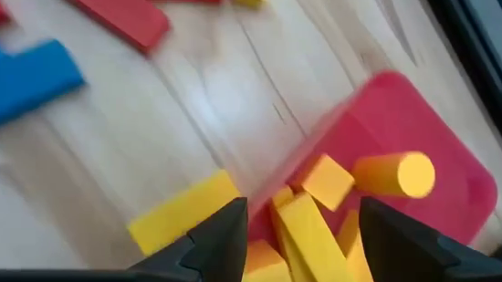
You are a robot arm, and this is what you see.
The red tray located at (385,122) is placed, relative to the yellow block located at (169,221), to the right in this shot.
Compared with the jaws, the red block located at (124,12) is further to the left in the image.
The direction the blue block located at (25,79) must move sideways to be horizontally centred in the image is right.
